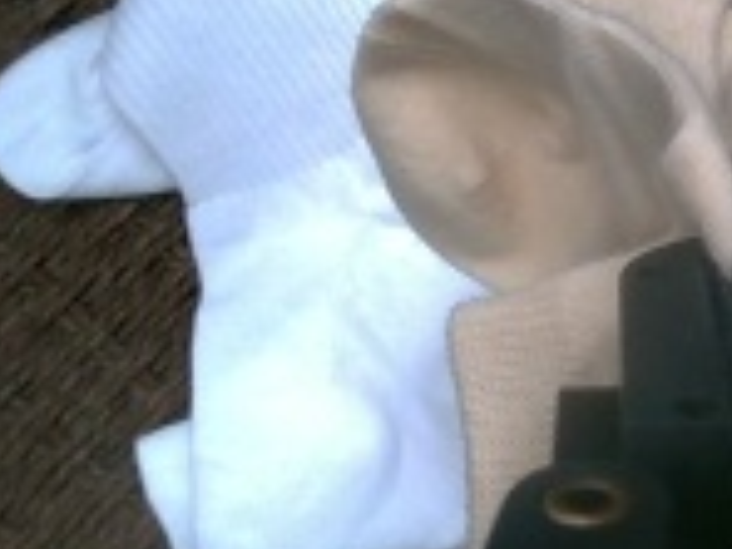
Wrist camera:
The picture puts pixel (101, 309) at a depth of 29.2 cm.
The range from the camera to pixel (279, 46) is 26.9 cm.
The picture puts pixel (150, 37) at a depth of 26.8 cm.
